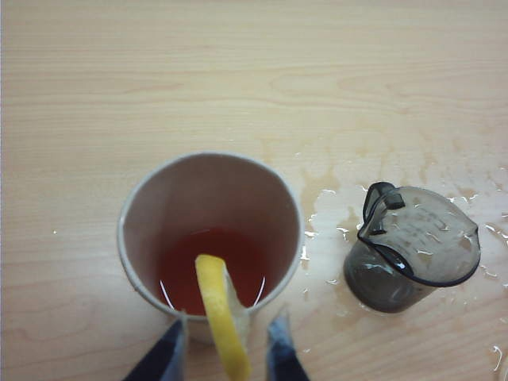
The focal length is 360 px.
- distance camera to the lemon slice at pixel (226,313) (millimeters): 109
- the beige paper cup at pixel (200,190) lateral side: left
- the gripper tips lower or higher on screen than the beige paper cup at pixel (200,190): lower
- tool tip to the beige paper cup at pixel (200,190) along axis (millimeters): 90
